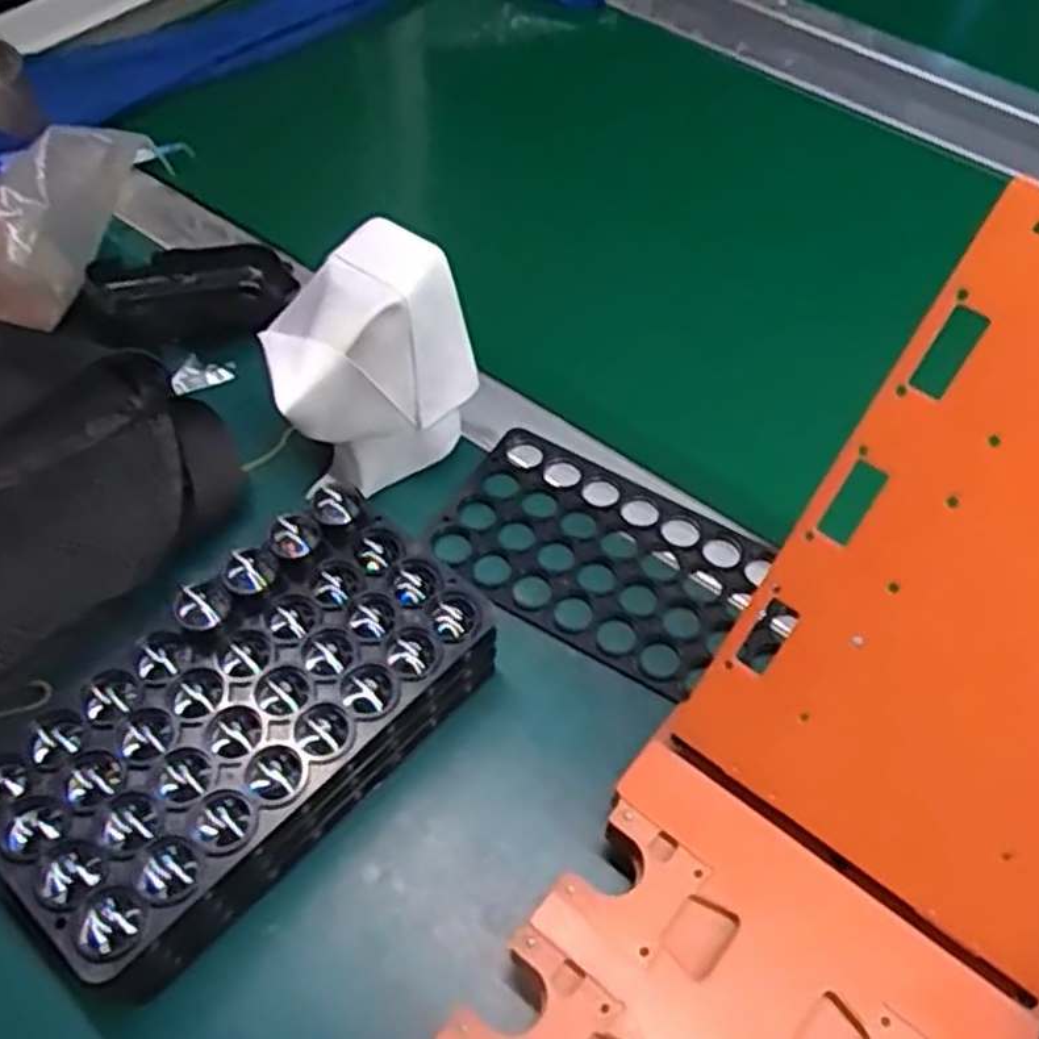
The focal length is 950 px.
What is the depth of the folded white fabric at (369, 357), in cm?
46.7
